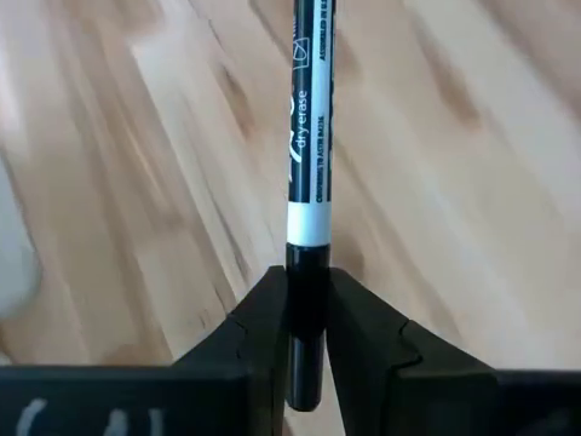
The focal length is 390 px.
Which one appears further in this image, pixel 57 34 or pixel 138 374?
pixel 57 34

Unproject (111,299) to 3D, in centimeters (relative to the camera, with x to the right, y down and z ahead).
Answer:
(-10.2, 4.7, 21.9)

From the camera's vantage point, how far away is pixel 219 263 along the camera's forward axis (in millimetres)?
221

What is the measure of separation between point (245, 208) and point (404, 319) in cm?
16.1

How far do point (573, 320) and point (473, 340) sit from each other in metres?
0.050

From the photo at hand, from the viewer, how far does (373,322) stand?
0.074 metres

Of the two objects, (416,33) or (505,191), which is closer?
(505,191)

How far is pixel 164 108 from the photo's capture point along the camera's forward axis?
0.253 meters

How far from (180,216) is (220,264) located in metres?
0.039

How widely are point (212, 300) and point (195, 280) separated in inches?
0.61

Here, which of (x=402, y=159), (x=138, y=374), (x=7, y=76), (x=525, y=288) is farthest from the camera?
(x=7, y=76)

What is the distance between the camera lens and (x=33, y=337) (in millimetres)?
215

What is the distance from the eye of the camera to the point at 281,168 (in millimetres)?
234

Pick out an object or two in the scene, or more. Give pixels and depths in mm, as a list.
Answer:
- black marker [310,121]: 92 mm

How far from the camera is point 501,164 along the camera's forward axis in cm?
22.6

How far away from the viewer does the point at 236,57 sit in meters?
0.261

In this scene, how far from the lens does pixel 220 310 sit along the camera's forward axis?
0.213m

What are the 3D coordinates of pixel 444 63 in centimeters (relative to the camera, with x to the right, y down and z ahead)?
(9.6, -9.6, 24.8)
